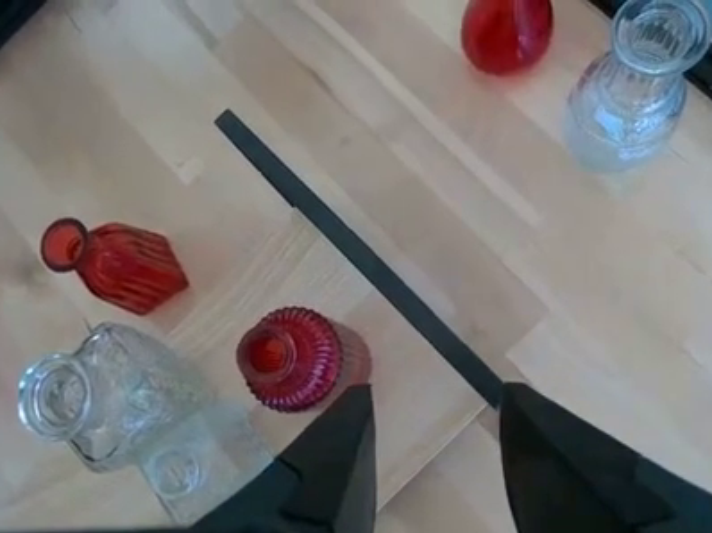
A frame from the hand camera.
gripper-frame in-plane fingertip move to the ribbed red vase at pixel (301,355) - 4.7 cm left and 6.5 cm down
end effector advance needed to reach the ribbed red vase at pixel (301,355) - 17.4 cm
